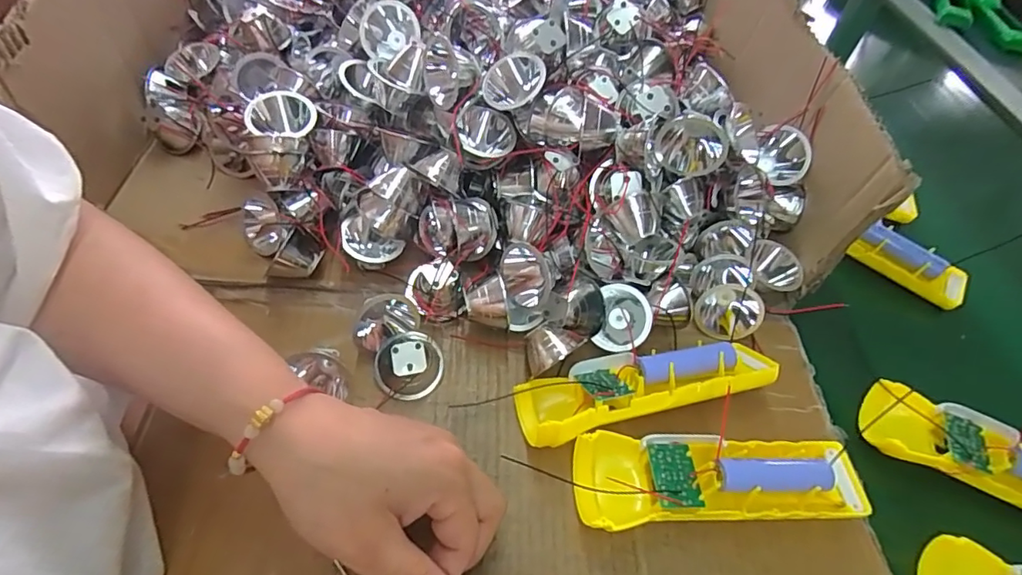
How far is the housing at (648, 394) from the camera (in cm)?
31.7
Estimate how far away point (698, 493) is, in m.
0.27
